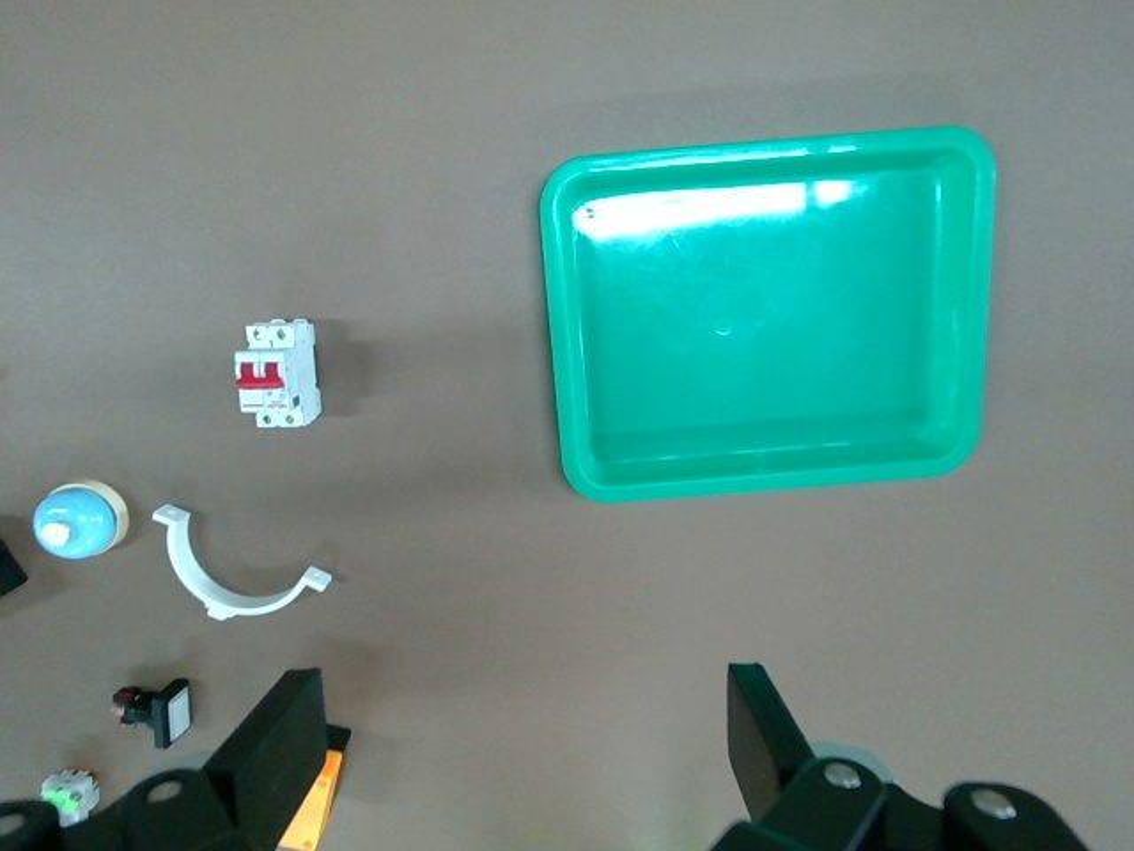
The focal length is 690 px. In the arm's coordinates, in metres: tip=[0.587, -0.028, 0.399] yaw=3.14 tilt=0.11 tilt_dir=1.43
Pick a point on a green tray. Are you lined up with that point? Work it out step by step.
Green tray: at (769, 305)
Where the gripper would land: (560, 394)
Offset right in the image: about 0.168 m
Offset up in the image: about 0.067 m
Image right, in the arm's axes = (cos(yaw), sin(yaw)) = (cos(3.14), sin(3.14)) = (-1.000, 0.002)
Image up, in the arm's axes = (-sin(yaw), cos(yaw)) = (-0.002, -1.000)
Move = offset right * image right + offset up * image up = 0.168 * (-1.000, 0.002) + 0.067 * (-0.002, -1.000) = (-0.168, -0.067) m
Goal = tip + move = (0.587, -0.028) + (-0.168, -0.067) = (0.419, -0.095) m
Distance to move = sqrt((-0.168)^2 + (-0.067)^2) = 0.181 m
Lined up (within 0.02 m)? 0.181 >= 0.02, so no
